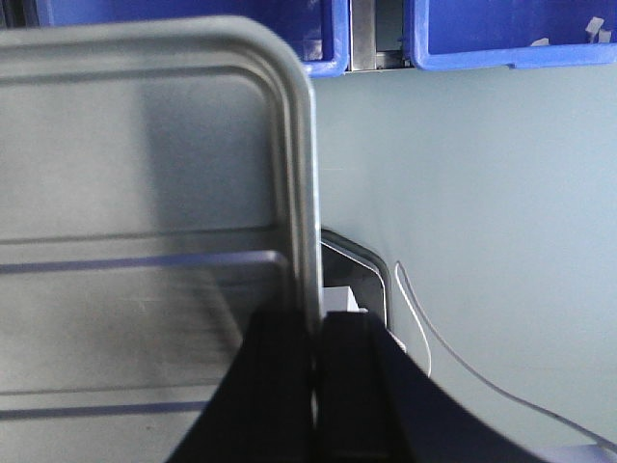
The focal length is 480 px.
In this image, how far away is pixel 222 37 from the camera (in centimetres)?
10.6

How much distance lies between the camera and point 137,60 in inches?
4.36

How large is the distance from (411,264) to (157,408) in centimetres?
88.8

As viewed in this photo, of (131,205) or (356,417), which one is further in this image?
(131,205)

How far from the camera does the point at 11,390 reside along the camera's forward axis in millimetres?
135

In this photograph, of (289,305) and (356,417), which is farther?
(289,305)

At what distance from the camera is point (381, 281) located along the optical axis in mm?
1321

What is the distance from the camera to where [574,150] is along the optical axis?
0.947 m

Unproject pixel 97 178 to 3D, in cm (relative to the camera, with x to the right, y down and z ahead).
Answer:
(-5.1, -0.9, 11.6)

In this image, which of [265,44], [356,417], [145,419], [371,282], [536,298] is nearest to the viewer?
[356,417]

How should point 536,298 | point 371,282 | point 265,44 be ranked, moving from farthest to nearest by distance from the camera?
point 371,282
point 536,298
point 265,44

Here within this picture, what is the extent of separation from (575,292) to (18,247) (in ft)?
3.641

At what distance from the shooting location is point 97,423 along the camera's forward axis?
140 millimetres

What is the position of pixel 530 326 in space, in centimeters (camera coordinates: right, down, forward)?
(44.8, 22.4, 96.6)

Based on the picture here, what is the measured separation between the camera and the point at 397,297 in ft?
4.394

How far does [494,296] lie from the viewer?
96.8cm

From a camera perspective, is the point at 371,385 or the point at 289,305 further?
the point at 289,305

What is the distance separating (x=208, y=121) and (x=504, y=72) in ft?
3.213

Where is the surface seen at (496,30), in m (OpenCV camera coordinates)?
(0.379, -0.374, 0.970)

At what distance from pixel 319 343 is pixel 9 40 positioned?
0.097 meters

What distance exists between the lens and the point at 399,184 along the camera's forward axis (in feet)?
3.191

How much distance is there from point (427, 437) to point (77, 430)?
0.115 metres

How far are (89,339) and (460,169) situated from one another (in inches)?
35.36
